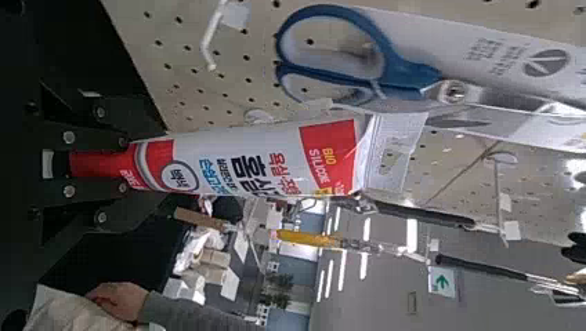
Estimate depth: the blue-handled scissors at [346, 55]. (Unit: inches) About 6.1 inches.
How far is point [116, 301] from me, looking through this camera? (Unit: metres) About 0.659 metres.
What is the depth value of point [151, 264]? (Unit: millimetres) About 1195 millimetres.
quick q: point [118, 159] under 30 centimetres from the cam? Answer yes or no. Yes.
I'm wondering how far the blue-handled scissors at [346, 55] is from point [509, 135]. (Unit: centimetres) About 12.2 centimetres.
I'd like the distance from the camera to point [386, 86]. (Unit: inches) About 6.4 inches.
